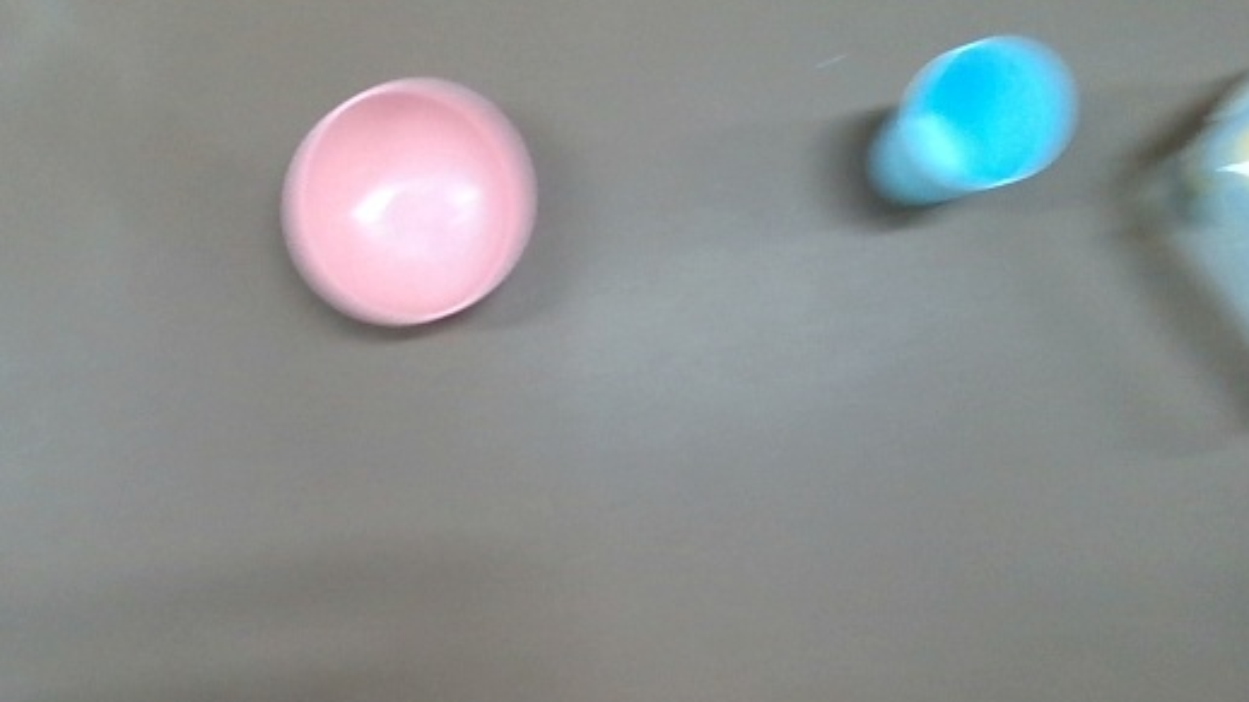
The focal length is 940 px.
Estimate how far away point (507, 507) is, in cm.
58.4
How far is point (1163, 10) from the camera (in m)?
0.552
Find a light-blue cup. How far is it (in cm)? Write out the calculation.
Pixel: (982, 119)
Edges: (946, 51), (991, 187)
Span in pixels = sqrt((991 - 946)^2 + (187 - 51)^2) = 143 px
Real span: about 8.0 cm
Depth = focal length * real span / span in pixels = 940 * 8.0 / 143 = 52.6 cm
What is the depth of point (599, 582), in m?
0.584
